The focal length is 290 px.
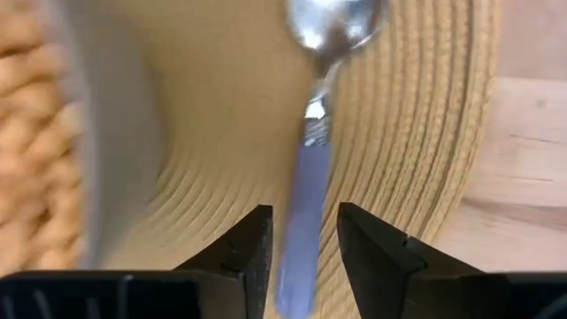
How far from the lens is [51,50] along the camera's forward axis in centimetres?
9.0

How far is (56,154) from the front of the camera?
0.094m

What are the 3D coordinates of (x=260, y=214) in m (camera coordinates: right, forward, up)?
(-0.006, 0.091, -0.017)

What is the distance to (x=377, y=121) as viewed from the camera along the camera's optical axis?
0.367 feet

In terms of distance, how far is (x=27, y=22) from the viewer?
89 millimetres

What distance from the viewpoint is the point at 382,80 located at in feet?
0.356

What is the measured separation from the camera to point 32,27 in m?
0.090

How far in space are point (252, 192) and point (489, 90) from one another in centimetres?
10.0

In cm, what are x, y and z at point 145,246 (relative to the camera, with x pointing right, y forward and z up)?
(-7.2, 15.0, -4.5)

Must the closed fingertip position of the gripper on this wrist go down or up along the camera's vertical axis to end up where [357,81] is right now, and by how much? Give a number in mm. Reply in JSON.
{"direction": "up", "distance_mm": 50}

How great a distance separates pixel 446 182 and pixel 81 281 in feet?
0.384

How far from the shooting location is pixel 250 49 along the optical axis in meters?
0.117

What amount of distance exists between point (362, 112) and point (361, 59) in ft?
0.065

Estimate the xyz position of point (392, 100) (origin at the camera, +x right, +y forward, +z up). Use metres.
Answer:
(0.042, 0.109, 0.024)

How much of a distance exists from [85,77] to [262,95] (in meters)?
0.062

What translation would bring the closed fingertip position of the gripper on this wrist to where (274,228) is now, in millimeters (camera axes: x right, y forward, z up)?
(-14, 20, -11)

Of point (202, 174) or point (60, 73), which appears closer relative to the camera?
point (60, 73)

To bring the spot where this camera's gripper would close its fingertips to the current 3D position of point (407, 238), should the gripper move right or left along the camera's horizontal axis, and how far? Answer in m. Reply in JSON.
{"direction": "right", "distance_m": 0.022}

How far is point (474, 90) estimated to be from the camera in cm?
10.3

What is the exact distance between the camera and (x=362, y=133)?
0.114m

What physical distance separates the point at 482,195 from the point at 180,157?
0.421 feet

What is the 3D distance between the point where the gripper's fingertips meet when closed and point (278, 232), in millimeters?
27

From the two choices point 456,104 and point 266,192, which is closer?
point 456,104
